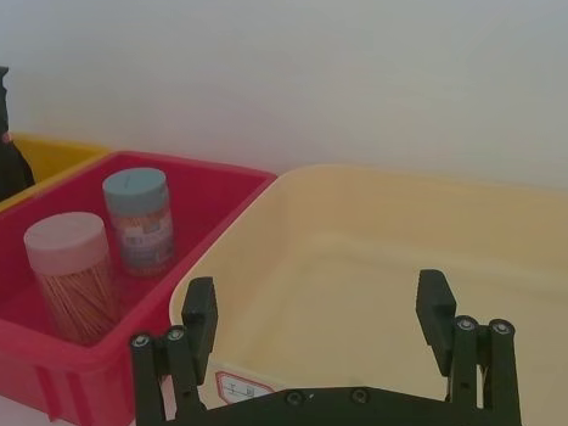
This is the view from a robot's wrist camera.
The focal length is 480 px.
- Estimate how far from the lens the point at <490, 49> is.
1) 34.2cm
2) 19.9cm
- 1
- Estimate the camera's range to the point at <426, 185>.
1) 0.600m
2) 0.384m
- 2
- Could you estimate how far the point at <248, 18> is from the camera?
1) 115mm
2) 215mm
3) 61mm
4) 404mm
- 4
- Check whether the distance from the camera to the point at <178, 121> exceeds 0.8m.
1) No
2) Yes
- 1
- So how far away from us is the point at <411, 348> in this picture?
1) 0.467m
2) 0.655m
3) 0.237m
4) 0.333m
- 4
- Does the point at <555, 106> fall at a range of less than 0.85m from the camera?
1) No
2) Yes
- 2
